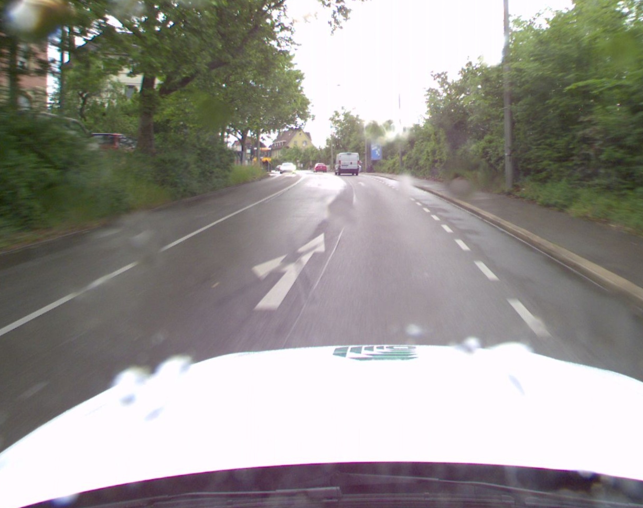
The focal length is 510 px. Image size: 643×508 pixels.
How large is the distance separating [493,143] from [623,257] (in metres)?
13.9

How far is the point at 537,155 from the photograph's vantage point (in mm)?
15085

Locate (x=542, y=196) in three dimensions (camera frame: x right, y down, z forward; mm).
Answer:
(5883, -1481, 12955)

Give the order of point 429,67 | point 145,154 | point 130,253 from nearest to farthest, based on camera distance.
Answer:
point 130,253 → point 145,154 → point 429,67

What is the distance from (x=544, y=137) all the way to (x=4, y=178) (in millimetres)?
13699

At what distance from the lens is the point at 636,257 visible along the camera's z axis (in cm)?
651

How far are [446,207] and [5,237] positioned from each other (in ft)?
35.3

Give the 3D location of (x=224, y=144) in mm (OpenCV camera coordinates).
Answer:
(-4922, -5610, 26215)

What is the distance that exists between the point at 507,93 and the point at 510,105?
51 cm

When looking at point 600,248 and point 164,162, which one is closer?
point 600,248

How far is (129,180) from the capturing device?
51.3 feet

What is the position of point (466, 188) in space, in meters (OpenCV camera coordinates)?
(6.03, -2.66, 20.43)

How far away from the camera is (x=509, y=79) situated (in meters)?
14.7

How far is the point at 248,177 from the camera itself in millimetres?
32961

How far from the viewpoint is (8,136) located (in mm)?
9934

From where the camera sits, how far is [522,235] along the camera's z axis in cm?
915

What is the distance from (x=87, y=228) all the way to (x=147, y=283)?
279 inches

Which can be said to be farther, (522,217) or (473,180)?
(473,180)

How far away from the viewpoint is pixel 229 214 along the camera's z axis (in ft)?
46.2

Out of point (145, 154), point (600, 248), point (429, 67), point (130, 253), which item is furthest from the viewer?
point (429, 67)

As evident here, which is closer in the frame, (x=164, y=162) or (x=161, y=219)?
(x=161, y=219)

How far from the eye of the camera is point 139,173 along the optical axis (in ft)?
61.7

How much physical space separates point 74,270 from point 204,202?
11.8 meters
